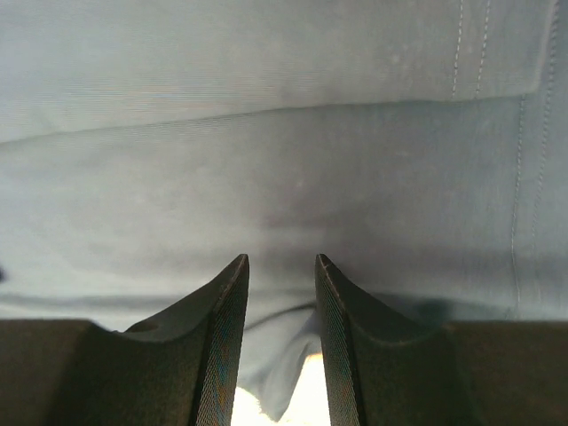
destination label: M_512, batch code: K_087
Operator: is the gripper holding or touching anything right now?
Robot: its fingers are open with nothing clearly gripped between them, though they're right over some material and may be touching it.
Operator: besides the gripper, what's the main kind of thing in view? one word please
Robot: fabric
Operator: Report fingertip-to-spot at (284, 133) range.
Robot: around 53 mm
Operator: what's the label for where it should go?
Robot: the destination label is M_512.
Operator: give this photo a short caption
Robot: open gripper over grey stitched cloth
